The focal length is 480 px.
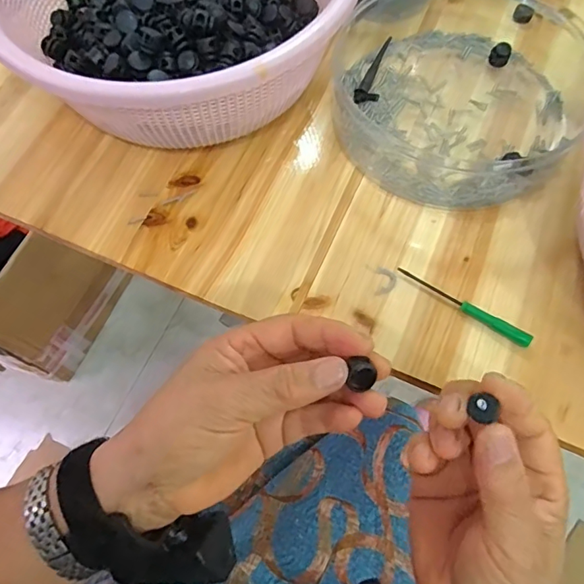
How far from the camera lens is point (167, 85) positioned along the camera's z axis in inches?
11.58

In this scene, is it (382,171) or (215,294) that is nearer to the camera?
(215,294)

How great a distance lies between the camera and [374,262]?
0.355 m

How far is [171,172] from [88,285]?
0.686 m

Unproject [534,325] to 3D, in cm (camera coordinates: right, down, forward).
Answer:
(16.6, 2.3, 33.1)

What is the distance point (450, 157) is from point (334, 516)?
36.2cm

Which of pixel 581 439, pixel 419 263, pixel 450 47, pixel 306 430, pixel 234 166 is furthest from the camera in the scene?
pixel 450 47

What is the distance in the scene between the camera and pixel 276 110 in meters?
0.379

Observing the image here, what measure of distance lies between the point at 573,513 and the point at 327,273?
0.995 metres

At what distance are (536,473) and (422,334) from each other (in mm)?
118

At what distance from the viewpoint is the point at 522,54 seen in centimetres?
43.6

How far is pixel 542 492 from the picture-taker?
23.3 cm

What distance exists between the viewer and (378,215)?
0.372 metres

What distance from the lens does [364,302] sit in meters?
0.342

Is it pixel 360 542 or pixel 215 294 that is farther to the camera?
pixel 360 542

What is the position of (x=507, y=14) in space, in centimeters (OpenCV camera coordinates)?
(20.5, -26.4, 46.0)

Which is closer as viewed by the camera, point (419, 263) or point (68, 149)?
point (419, 263)

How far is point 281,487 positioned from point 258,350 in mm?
312

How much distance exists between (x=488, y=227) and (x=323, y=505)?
1.062 ft

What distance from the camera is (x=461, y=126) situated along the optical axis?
0.397 meters

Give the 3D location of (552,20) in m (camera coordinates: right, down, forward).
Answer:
(0.243, -0.254, 0.453)

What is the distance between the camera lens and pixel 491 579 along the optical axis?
0.216 m

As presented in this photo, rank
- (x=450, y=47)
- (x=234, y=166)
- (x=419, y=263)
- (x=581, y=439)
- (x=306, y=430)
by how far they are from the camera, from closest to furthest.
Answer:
(x=306, y=430), (x=581, y=439), (x=419, y=263), (x=234, y=166), (x=450, y=47)
